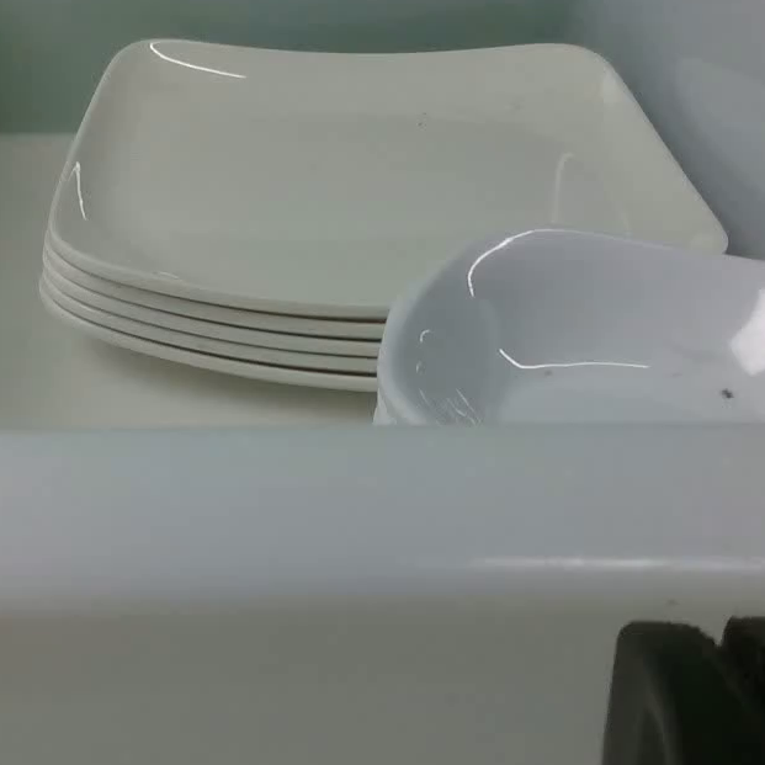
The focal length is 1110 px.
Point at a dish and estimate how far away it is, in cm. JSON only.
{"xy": [282, 175], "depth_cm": 47.1}
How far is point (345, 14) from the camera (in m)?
0.562
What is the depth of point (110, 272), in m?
0.370
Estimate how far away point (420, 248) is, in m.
0.432
